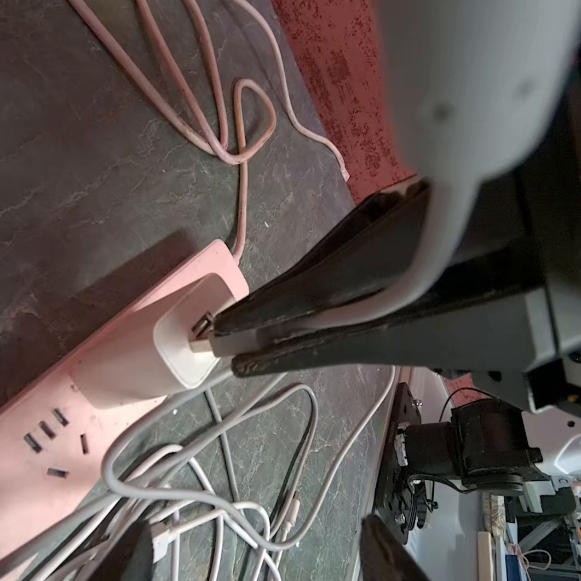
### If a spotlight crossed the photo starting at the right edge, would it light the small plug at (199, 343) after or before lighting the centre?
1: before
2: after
2: after

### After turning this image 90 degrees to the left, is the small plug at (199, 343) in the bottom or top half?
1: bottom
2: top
1: bottom

